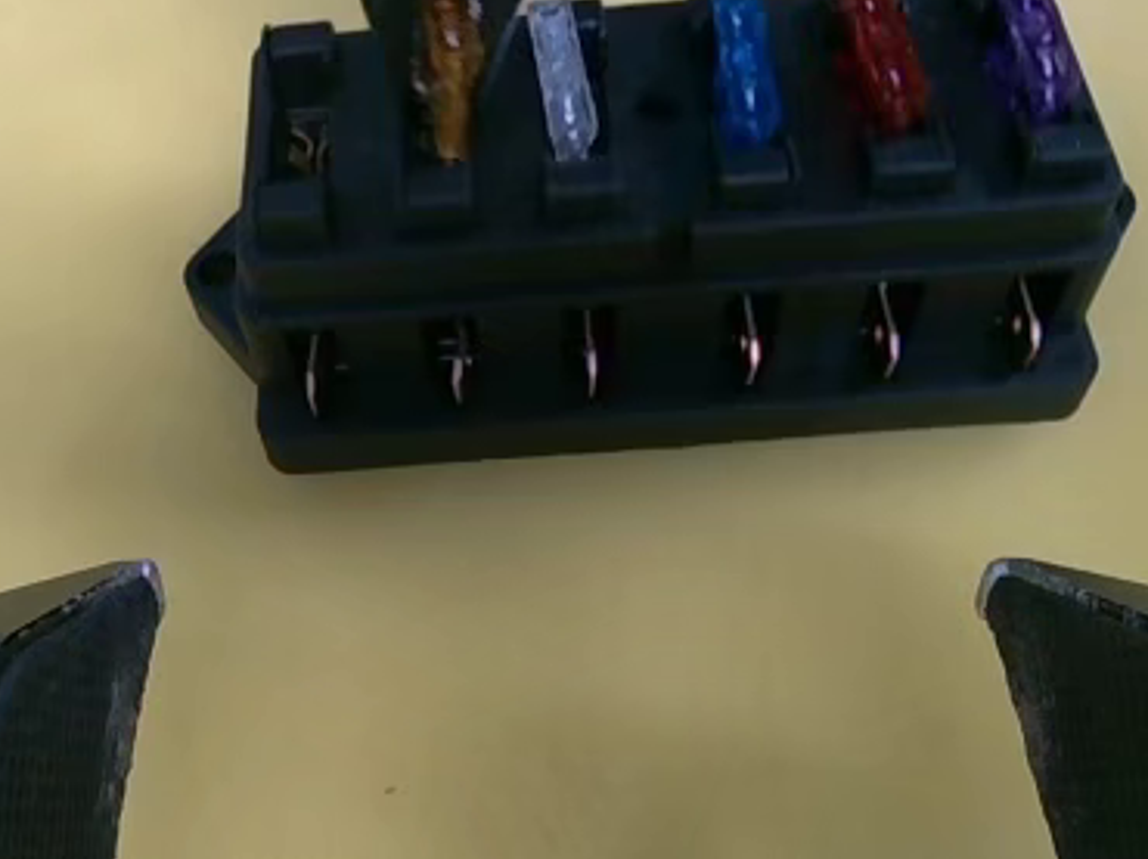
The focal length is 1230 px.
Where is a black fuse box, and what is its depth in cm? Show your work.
Pixel: (677, 289)
Edge pixels: (200, 253), (1126, 188)
Apparent size = √((1126 − 200)² + (253 − 188)²) = 928 px
True size ≈ 10.5 cm
Depth = focal length × true size / apparent size = 1230 × 10.5 / 928 = 13.9 cm
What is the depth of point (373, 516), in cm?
14.8
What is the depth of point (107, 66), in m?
0.18
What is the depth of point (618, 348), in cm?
13.5
